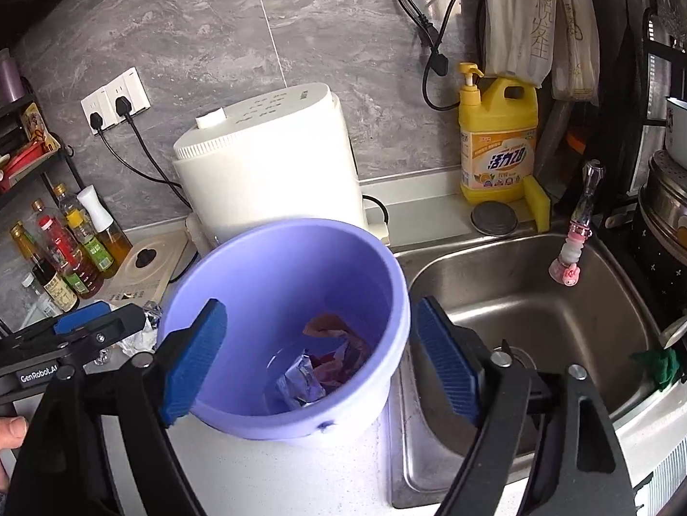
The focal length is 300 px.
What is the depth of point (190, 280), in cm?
24.3
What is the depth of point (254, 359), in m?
0.302
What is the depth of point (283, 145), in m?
0.262
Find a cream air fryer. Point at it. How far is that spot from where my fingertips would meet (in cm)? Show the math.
Where the fingertips would meet: pixel (322, 302), depth ≈ 12.9 cm
Cream air fryer: pixel (267, 158), depth ≈ 26.5 cm
Ahead = object depth − fingertip depth = 26.5 − 12.9 = 13.6 cm
Right of the fingertips ≈ -4.9 cm
Down from the fingertips ≈ -9.3 cm
Straight-line distance = √(ahead² + right² + down²) = √(13.6² + (-4.9)² + (-9.3)²) = 17.2 cm
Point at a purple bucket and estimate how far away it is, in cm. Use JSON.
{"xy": [284, 273], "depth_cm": 29.6}
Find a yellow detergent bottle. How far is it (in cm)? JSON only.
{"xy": [498, 127], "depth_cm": 37.2}
